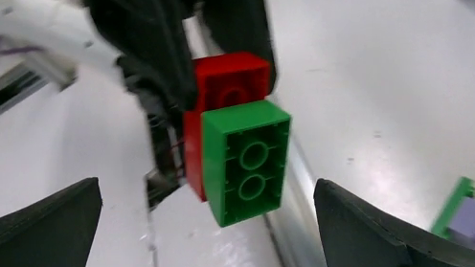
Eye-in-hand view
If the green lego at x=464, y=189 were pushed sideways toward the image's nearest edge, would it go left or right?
right

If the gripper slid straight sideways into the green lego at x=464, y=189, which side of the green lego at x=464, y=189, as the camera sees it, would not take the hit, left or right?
right

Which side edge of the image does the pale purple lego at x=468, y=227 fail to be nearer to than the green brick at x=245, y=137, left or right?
left

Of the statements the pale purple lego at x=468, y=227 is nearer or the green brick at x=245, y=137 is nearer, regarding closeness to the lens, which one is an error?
the pale purple lego is nearer

